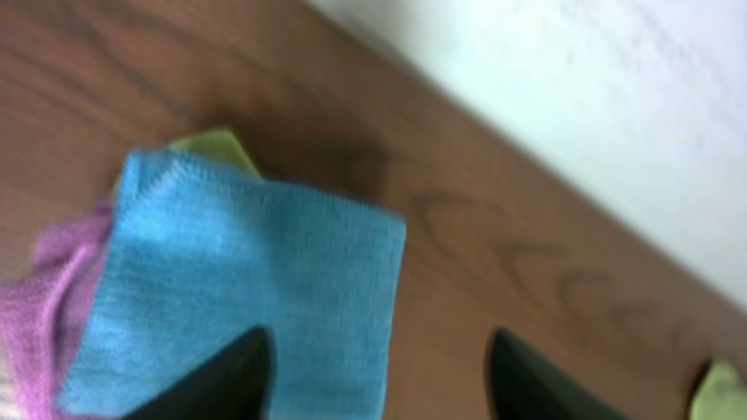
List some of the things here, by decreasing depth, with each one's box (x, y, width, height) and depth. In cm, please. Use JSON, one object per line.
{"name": "green cloth", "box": [167, 128, 93, 49], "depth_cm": 25.3}
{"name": "blue cloth", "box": [58, 150, 347, 269], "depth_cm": 17.0}
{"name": "purple cloth", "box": [0, 204, 112, 216], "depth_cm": 15.3}

